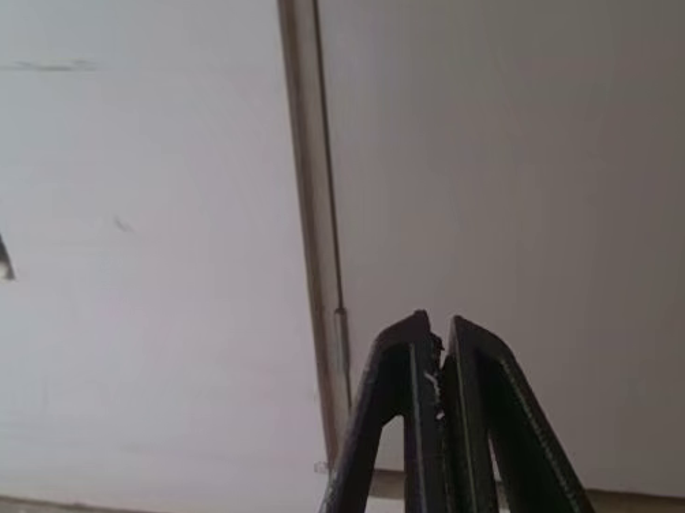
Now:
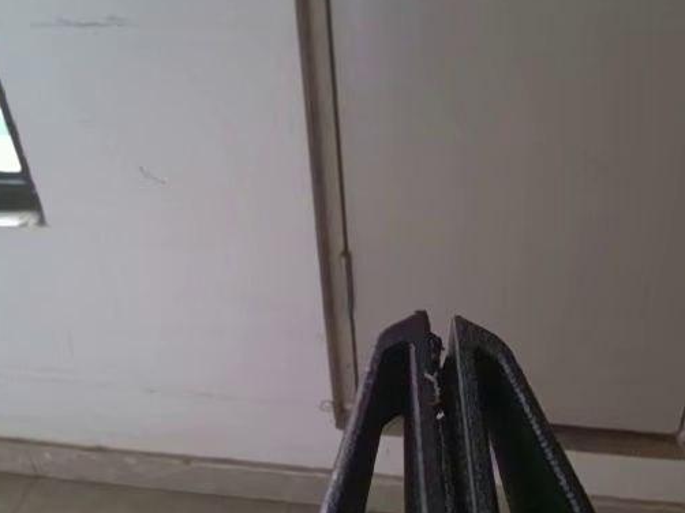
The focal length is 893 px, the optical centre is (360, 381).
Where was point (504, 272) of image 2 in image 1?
[513, 330]
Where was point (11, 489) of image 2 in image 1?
out of view
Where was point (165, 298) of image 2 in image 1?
[145, 355]
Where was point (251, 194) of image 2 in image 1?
[236, 248]
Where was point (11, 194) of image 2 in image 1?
out of view
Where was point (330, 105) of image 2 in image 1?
[322, 154]
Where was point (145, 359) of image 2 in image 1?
[125, 417]
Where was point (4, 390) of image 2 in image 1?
out of view
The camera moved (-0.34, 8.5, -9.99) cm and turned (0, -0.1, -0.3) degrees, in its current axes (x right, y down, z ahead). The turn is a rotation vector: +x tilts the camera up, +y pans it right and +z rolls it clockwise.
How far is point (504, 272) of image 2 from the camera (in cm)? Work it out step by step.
Same point in image 1: (513, 330)
Lens distortion: small
With the camera's turn undone = (513, 330) rotated by (0, 0.1, 0.3) degrees = (515, 331)
Parallax in y = 331 - 272 = 59 px
Pixels from centre = 331 - 381 = -50 px
Depth = (focal length * move down - pixels from centre * move ahead) / parallax = (893 * 8.5 - (-50) * (-9.99)) / 59 = (7590.5 - 499.5) / 59 = 7091 / 59 = 120.2 cm
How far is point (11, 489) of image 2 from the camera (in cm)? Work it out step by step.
Same point in image 1: out of view, so can't triangulate
Estimated depth ~ 160.2 cm
